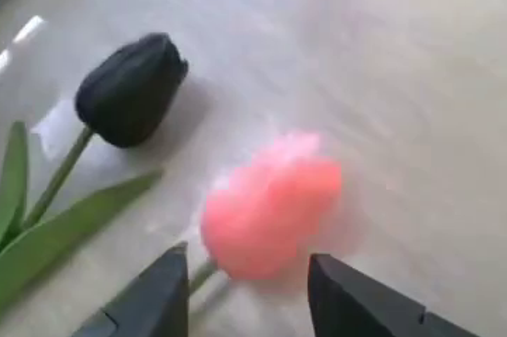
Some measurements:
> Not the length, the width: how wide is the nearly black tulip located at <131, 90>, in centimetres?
2.9 cm
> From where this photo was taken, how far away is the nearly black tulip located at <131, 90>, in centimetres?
16.1 cm
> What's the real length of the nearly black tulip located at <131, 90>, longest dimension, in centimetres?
4.2 cm
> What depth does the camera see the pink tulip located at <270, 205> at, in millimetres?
135 mm
